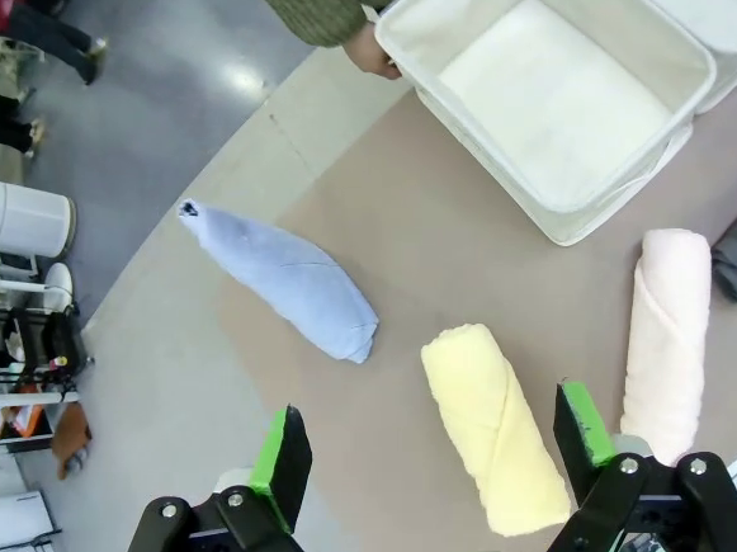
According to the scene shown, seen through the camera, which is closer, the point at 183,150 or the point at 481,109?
the point at 481,109

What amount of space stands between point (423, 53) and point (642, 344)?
0.404 m

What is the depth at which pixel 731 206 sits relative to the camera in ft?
1.400

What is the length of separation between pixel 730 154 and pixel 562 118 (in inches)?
9.13

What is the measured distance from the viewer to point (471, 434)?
1.262 feet

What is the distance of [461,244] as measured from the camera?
0.502 m

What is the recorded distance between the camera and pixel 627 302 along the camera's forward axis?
45.0 cm

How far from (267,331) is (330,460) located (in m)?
0.171

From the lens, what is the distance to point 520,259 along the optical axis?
0.485 meters

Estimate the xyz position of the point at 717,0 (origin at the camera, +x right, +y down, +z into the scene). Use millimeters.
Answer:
(413, -328, 358)

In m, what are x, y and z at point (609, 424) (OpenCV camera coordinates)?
(0.262, 0.161, 0.437)

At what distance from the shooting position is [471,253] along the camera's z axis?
498 mm

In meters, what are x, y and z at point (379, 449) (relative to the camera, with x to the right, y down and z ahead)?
(0.013, 0.196, 0.494)

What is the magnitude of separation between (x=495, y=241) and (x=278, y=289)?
0.783 feet

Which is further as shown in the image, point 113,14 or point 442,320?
point 113,14

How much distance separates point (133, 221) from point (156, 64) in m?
0.741

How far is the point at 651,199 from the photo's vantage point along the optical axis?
45.5cm

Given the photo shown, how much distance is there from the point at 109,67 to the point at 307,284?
214.8 centimetres

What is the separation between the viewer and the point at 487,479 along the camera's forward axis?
1.240 ft

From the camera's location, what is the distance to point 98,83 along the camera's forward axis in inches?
74.00

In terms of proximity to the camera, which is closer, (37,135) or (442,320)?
(442,320)
